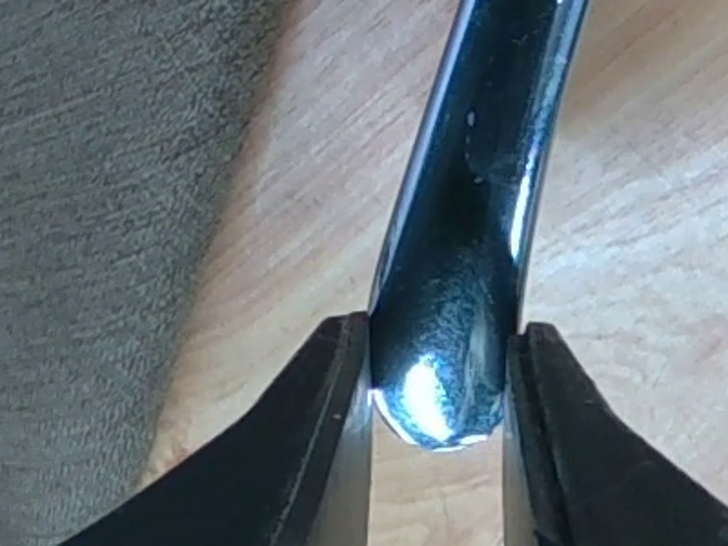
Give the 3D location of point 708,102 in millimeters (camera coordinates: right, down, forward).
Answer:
(49, -24, 162)

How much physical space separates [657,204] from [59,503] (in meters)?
0.139

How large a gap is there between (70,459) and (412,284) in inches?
4.47

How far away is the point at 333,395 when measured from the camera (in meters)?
0.121

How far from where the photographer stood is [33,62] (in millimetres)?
181

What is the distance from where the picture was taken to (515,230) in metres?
0.144

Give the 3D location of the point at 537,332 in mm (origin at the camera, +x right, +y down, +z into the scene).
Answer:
(21, 7, 142)

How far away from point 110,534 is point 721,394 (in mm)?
128

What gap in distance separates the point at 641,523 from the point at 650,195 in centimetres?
9.6

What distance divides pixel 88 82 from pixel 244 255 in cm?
3.9

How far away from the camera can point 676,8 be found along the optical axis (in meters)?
0.155

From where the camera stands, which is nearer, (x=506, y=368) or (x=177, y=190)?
(x=506, y=368)

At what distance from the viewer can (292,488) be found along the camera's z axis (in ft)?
0.313

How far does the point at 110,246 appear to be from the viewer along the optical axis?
0.651ft

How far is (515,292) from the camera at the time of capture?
147 mm

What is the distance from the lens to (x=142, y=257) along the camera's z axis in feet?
0.648

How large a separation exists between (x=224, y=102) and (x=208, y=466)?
8.9 centimetres

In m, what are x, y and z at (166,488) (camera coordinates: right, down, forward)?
(-0.016, 0.017, 0.096)

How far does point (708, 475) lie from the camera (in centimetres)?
20.0
